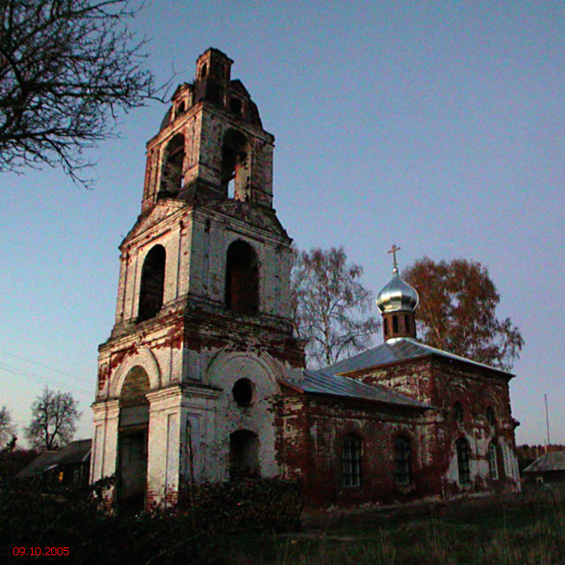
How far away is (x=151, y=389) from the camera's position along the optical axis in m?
11.6

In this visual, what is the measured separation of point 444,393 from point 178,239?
31.6ft

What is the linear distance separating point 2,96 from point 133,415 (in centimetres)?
850

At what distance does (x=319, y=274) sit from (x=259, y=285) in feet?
34.1

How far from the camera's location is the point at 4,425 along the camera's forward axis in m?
44.4

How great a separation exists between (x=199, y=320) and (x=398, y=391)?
8.56 meters

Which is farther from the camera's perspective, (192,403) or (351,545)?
(192,403)

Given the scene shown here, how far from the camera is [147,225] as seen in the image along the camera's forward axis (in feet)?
45.1

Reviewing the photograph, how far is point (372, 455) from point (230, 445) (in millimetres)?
3777

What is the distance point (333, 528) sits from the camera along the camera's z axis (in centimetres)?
1006

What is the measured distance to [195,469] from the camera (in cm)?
1057

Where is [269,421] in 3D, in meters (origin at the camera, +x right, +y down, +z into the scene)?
(-0.29, 3.17, 12.39)

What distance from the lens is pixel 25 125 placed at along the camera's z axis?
18.3 feet

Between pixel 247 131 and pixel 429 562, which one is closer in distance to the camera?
pixel 429 562

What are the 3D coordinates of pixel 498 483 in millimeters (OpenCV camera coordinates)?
(7056, 6566, 17781)

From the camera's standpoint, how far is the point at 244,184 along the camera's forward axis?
14.6m

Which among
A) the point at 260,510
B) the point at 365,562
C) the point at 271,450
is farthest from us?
the point at 271,450

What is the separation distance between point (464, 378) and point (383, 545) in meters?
11.8

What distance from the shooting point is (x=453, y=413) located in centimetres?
1680

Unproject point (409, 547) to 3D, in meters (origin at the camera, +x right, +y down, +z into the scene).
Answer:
(1.70, 3.56, 7.30)

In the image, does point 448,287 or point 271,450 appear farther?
point 448,287

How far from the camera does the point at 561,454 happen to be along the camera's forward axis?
1266 inches

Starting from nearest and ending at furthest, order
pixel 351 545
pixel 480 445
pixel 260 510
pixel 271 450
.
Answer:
pixel 351 545, pixel 260 510, pixel 271 450, pixel 480 445
